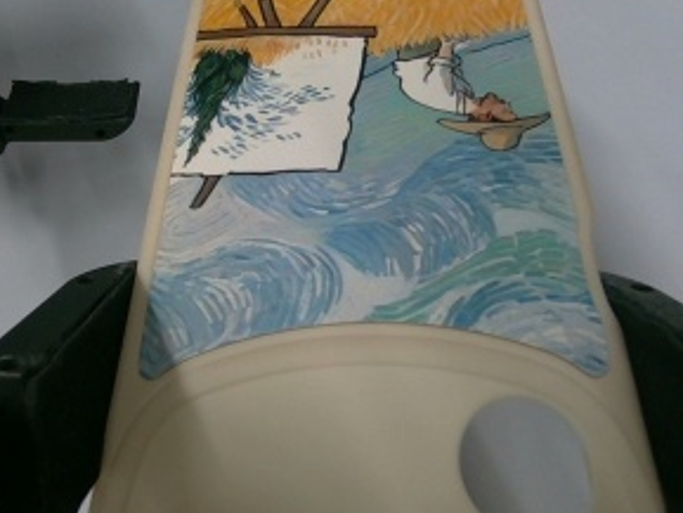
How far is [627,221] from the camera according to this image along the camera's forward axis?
0.169m

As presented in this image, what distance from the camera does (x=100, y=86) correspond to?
0.528 ft

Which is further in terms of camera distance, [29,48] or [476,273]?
[29,48]

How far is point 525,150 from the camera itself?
0.277 feet

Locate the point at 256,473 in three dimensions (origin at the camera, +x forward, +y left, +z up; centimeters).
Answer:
(6.9, 1.2, -2.9)

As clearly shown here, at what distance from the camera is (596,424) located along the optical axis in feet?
0.233

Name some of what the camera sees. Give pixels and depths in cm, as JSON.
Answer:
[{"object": "painted phone case", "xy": [369, 239], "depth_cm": 7.9}]

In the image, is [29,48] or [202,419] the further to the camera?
[29,48]

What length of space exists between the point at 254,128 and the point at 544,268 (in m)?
0.052

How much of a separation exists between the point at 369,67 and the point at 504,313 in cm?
4.9

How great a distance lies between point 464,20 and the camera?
9.5 cm

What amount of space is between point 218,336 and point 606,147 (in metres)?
0.157

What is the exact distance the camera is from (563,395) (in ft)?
0.234

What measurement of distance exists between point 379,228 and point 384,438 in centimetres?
3.0

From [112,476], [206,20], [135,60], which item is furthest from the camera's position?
[135,60]

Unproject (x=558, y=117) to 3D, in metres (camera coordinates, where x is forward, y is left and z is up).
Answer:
(0.088, -0.036, 0.023)

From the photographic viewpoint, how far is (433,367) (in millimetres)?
73

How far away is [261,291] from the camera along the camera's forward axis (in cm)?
7.7
